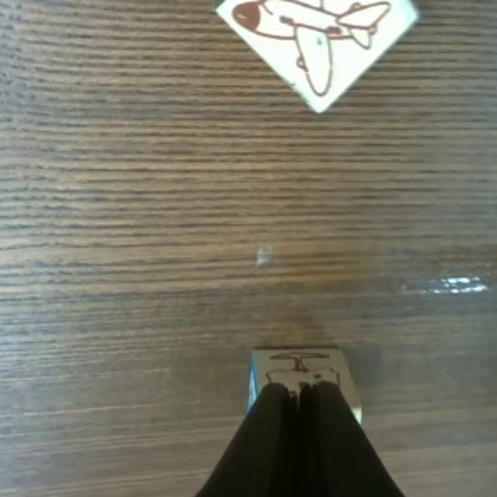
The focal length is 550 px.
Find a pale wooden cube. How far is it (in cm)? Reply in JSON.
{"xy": [290, 367], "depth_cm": 17.5}
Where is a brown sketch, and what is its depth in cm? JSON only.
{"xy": [281, 17], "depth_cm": 10.8}
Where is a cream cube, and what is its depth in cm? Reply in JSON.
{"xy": [315, 5], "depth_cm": 10.8}
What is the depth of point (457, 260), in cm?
17.7
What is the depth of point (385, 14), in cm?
11.1
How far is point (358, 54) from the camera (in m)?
0.114
